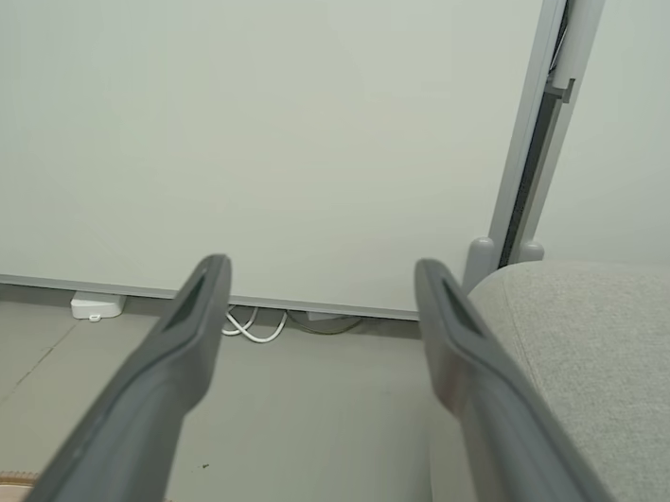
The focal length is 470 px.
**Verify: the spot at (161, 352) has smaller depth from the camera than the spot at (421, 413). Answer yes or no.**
yes

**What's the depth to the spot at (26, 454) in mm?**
629 mm

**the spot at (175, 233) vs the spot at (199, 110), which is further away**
the spot at (175, 233)

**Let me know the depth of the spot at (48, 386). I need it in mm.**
740 mm

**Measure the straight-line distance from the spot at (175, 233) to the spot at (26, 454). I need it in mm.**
392 mm

